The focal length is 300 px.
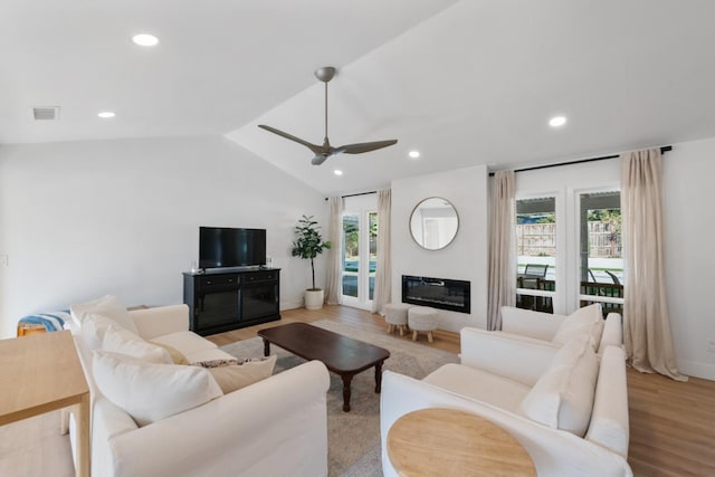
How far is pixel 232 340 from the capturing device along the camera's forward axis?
4.24m

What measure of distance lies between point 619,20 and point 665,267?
103 inches

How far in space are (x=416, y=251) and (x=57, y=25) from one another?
450cm

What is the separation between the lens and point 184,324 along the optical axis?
10.5ft

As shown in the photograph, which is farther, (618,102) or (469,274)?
(469,274)

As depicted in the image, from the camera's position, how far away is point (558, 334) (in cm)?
247

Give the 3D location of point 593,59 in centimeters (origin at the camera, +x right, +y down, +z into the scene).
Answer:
(185, -140, 238)

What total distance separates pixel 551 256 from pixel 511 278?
22.7 inches

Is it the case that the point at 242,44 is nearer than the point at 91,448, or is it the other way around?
the point at 91,448

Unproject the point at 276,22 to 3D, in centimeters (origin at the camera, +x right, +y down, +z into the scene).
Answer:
(-53, -142, 200)

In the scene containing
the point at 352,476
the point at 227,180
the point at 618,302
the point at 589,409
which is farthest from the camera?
the point at 227,180

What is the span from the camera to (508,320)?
3.22 meters

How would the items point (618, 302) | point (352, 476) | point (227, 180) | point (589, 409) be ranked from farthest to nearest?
point (227, 180), point (618, 302), point (352, 476), point (589, 409)

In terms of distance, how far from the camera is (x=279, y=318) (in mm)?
5367

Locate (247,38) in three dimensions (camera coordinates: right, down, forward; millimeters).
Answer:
(-768, -1396, 2123)

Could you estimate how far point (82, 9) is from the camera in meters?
1.53

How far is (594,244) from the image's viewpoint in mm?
3762

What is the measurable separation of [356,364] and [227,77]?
108 inches

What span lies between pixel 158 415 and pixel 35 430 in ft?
6.25

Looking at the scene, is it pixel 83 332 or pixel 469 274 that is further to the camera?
pixel 469 274

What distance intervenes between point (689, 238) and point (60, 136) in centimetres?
697

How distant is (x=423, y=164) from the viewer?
4.61m

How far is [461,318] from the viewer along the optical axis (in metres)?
4.54
